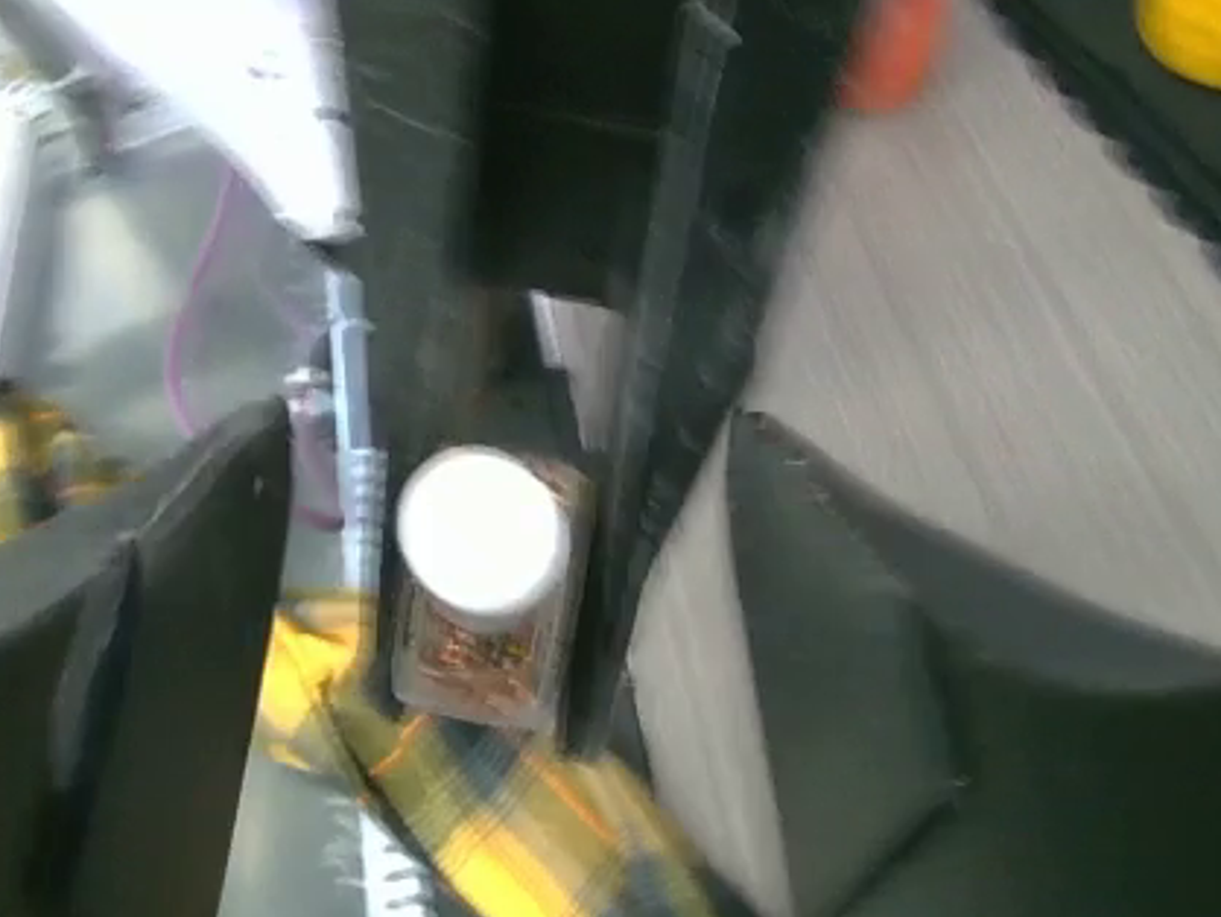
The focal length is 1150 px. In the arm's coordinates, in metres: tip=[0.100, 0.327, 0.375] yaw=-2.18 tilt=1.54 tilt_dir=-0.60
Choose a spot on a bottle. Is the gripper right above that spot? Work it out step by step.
Bottle: at (480, 535)
Where the gripper would land: (813, 915)
Error right in the picture: about 0.005 m (as if seen from straight overhead; perspective puts the point's pixel left of the landing spot)
Error up in the picture: about -0.026 m (as if seen from straight overhead; perspective puts the point's pixel above the landing spot)
Picture right, in the arm's axes = (cos(yaw), sin(yaw)) = (cos(-2.18), sin(-2.18)) = (-0.572, -0.820)
Picture up, in the arm's axes = (-sin(yaw), cos(yaw)) = (0.820, -0.572)
Move = error right * picture right + error up * picture up = 0.005 * (-0.572, -0.820) + (-0.026) * (0.820, -0.572) = (-0.024, 0.011) m
Target = tip + move = (0.100, 0.327) + (-0.024, 0.011) = (0.076, 0.338) m
Distance to move = sqrt((-0.024)^2 + 0.011^2) = 0.026 m
Lined up (within 0.02 m)? 0.026 >= 0.02, so no
